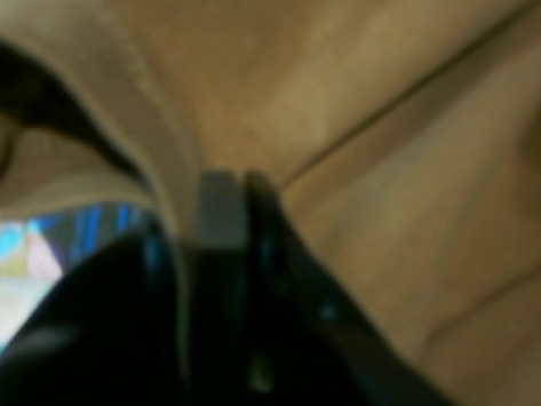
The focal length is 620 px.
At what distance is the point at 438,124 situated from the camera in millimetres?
167

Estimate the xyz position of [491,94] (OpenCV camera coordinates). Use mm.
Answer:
(56, -28, 169)

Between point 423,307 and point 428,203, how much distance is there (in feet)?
0.088

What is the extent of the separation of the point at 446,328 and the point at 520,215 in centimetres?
3.6

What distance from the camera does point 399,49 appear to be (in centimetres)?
16.3

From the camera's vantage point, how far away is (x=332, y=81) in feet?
0.529

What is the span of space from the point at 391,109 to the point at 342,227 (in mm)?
34

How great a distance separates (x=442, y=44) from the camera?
0.543 feet

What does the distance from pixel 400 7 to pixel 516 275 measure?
0.249 feet

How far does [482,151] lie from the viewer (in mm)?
168

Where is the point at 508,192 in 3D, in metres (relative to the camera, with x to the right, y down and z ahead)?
(0.062, -0.002, 0.170)

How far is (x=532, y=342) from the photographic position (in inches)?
6.67

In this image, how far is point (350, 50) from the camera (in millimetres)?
162

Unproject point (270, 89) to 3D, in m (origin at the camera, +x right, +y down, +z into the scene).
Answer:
(0.000, -0.028, 0.158)

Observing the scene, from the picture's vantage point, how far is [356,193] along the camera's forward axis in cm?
16.2

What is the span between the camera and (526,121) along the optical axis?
17.1 cm
